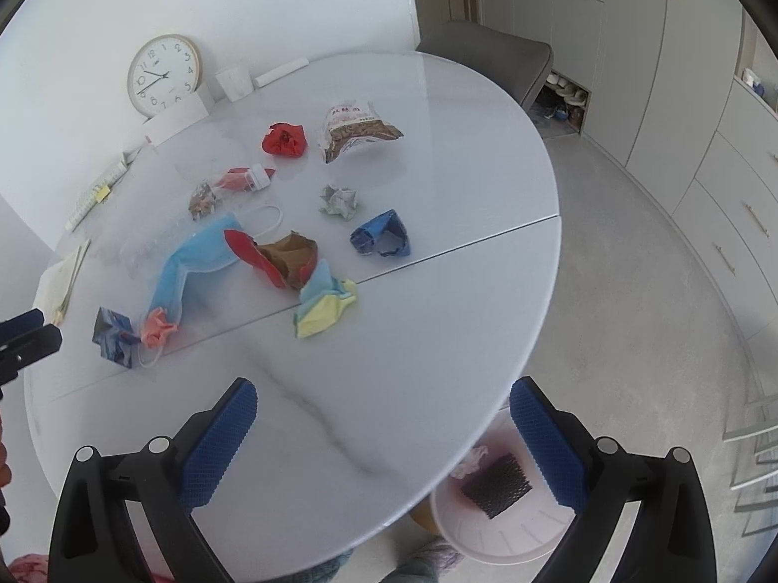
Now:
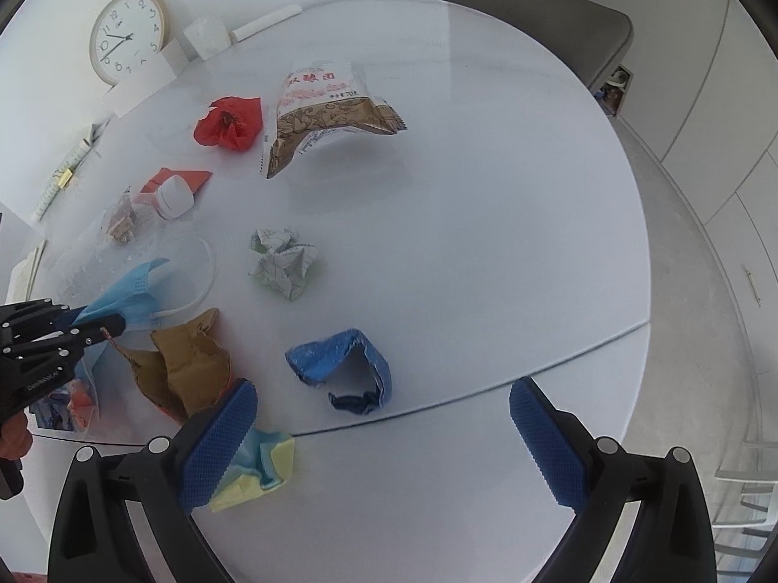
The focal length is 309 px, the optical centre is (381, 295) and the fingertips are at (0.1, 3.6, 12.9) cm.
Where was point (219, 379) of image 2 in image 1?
[308, 257]
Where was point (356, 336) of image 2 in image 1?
[392, 213]
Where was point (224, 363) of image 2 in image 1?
[311, 249]
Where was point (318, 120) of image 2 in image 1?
[355, 131]
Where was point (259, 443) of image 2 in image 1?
[335, 280]
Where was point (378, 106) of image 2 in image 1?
[386, 125]
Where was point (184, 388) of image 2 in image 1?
[287, 259]
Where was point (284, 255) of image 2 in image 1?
[346, 192]
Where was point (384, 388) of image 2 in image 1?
[407, 241]
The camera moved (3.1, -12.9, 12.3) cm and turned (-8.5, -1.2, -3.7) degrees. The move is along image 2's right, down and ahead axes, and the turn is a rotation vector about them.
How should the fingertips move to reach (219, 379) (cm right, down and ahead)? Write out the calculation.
Same point in image 1: (308, 257)
Lens distortion: too large to triangulate
Depth by eye ≈ 14.5 cm
Right of the camera ≈ -8.7 cm
Down from the camera ≈ 4.5 cm
Offset = (right, down, depth) − fingertips = (-8.7, 4.5, 14.5) − (0.1, 3.6, 12.9) = (-8.8, 0.9, 1.6) cm
Between the fingers? no
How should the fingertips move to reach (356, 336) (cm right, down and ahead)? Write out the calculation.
Same point in image 1: (392, 213)
Lens distortion: small
Corrected for the turn = (392, 213) rotated by (8.5, 1.2, 3.7) degrees = (406, 163)
Disparity in y = 163 − 336 = -173 px
Pixels from centre = 163 − 295 = -132 px
Depth = (focal length × move down − pixels from centre × move ahead) / disparity = (309 × (-12.9) − (-132) × 12.3) / (-173) = (-3986.1 − (-1623.6)) / (-173) = -2362.5 / (-173) = 13.7 cm
Right of the camera = (x − centre x) × depth / focal length = (356 − 381) × 13.7 / 309 = -1.1 cm
Down from the camera = (y − centre y) × depth / focal length = (336 − 295) × 13.7 / 309 = 1.8 cm
Offset = (right, down, depth) − fingertips = (-1.1, 1.8, 13.7) − (0.1, 3.6, 12.9) = (-1.2, -1.8, 0.8) cm
Between the fingers? maybe
